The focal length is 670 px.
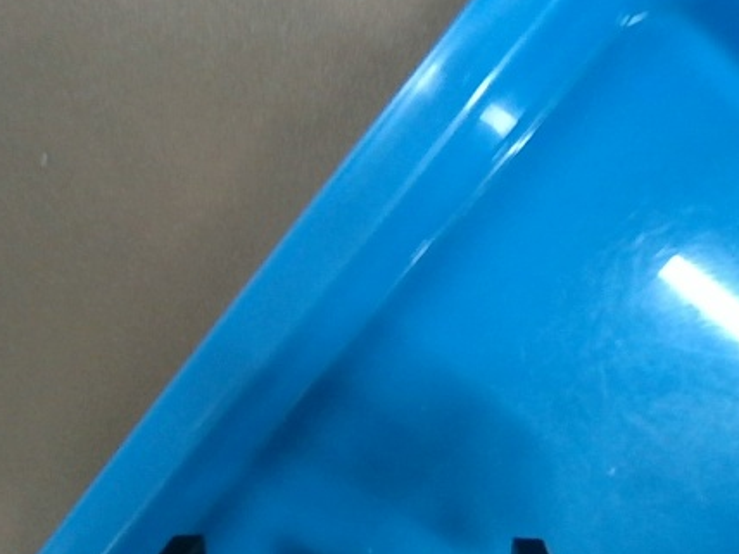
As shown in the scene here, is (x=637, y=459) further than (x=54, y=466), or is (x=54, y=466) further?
(x=54, y=466)

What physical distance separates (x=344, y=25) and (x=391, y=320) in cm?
7.0

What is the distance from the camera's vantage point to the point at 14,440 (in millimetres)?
187

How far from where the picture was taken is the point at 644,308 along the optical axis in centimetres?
15.6

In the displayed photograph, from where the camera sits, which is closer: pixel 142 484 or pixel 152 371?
pixel 142 484

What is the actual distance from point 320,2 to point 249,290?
0.236 ft

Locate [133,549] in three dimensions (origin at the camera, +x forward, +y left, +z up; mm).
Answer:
(157, 56, -65)

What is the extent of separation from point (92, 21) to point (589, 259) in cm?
13.3

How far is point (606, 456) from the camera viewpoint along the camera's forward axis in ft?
0.528

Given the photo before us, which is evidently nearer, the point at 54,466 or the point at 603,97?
the point at 603,97

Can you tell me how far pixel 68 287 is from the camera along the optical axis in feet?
0.587

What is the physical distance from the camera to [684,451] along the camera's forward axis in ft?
0.518

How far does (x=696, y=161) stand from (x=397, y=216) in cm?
7.1

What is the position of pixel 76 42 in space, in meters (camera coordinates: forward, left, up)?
(0.171, 0.071, 0.057)

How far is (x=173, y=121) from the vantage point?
170 mm

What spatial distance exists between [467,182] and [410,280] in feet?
0.090

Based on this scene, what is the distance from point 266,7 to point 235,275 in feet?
0.210

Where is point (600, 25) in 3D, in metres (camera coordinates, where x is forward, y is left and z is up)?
(0.143, -0.048, 0.053)

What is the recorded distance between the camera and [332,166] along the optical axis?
0.165m

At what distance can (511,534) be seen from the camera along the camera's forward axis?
0.546 feet

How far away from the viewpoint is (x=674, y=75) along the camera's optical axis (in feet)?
0.489
